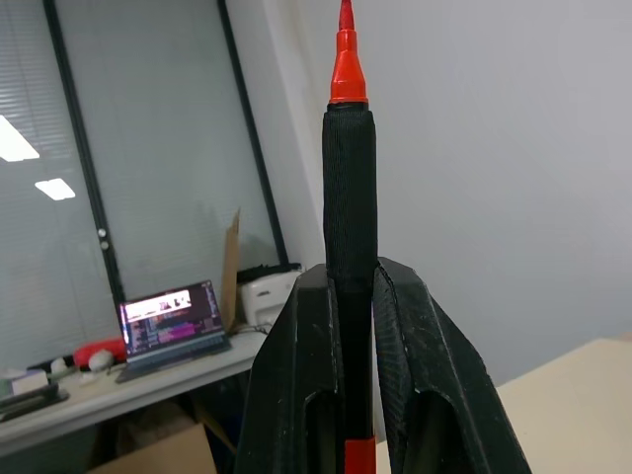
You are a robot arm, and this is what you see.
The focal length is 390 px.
Compare the depth of point (141, 301) and point (352, 209); which is closer to the camera?

point (352, 209)

Figure out the depth difference between point (212, 338) and the closer point (421, 283)
Measure in centimeters. Digits only.

120

Judge whether point (379, 326) lies more than 10 centimetres away from the camera.

No

Give me the range from the camera to point (395, 325). Measure in centimeters. Digits only.

7

Is point (398, 299) more distant from the camera than 3 centimetres?

Yes

